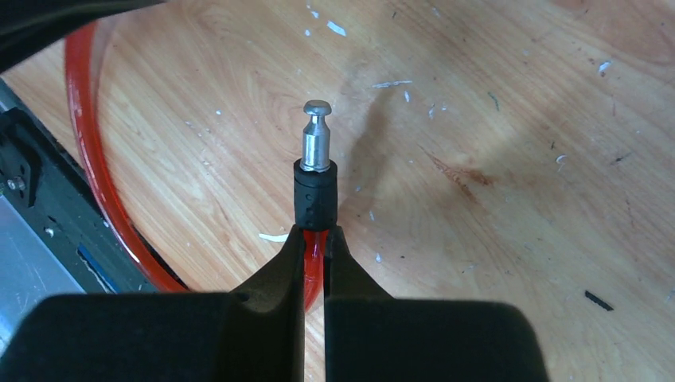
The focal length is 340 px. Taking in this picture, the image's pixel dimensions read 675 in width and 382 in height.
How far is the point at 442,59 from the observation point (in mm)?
118

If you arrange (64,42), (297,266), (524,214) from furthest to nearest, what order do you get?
(64,42) → (524,214) → (297,266)

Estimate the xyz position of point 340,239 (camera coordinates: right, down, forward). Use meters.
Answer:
(0.002, 0.018, 0.124)

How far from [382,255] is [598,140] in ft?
0.303

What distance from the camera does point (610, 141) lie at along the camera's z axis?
0.339ft

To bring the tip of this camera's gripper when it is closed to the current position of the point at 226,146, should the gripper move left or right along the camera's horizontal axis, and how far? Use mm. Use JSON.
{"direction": "left", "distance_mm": 52}

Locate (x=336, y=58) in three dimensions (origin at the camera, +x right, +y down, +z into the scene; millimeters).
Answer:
(1, -52, 136)

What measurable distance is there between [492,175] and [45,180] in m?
0.365

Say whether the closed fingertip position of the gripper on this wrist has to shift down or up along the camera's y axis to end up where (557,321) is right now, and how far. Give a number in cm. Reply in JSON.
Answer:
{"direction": "down", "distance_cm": 3.1}

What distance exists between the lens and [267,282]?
8.4cm

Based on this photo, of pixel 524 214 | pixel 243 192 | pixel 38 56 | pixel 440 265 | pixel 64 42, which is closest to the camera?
pixel 524 214

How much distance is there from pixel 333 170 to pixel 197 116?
10.0 cm

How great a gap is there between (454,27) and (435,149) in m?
0.042

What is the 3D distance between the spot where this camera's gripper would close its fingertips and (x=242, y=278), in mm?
93

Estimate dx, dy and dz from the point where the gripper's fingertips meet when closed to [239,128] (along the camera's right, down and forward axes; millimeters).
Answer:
(-42, -50, 24)

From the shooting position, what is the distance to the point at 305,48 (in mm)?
141

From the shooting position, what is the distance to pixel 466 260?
0.140 metres

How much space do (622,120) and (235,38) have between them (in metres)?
0.150

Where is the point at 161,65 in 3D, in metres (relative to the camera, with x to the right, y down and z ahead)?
(-0.094, -0.067, 0.185)

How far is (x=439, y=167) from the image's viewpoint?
13.2cm

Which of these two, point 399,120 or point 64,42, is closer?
point 399,120

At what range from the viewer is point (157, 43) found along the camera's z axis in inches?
7.10

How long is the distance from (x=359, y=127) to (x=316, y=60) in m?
0.033

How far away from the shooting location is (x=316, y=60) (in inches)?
5.53

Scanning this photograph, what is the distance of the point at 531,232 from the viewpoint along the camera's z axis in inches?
4.88

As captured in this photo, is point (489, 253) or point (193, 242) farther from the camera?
point (193, 242)
